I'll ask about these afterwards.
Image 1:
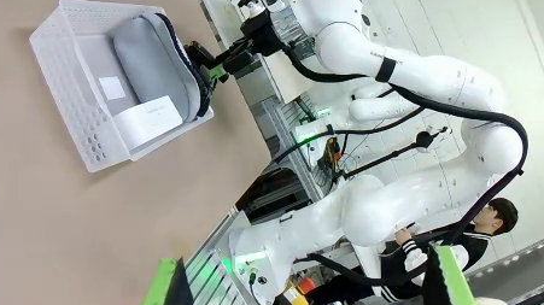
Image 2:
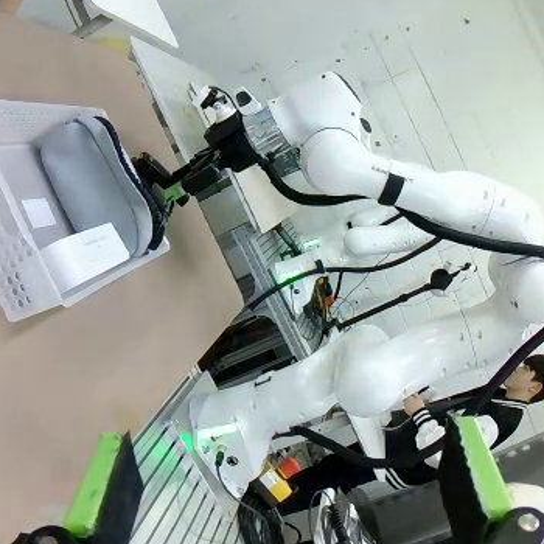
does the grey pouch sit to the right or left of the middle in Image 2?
left
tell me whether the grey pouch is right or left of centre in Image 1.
left
